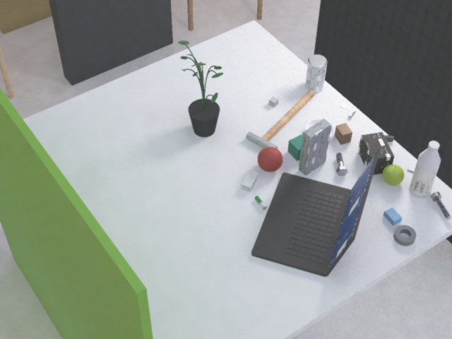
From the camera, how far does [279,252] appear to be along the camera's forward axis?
2128 millimetres

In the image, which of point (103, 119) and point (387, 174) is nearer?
point (387, 174)

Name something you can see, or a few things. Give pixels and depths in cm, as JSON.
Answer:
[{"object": "box", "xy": [250, 181], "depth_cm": 229.1}]

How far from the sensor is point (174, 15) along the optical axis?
13.170ft

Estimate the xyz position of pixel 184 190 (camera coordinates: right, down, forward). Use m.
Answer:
(-0.128, 0.065, 2.295)

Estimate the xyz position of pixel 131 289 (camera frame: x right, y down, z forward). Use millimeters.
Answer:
(-175, 222, 1373)

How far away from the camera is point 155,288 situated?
6.752ft

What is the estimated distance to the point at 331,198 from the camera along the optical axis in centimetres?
226.1

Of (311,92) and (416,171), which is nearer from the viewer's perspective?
(416,171)

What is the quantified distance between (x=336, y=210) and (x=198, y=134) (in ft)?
1.746

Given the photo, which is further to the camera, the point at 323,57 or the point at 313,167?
the point at 323,57

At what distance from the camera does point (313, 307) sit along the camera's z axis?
2.022 meters

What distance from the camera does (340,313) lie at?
280.3 centimetres

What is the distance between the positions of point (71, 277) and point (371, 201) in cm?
93.5

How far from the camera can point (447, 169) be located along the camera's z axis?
284.1cm

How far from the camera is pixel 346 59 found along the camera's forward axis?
308.0 cm

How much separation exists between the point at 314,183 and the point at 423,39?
74.5cm

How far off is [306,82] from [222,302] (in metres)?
0.914
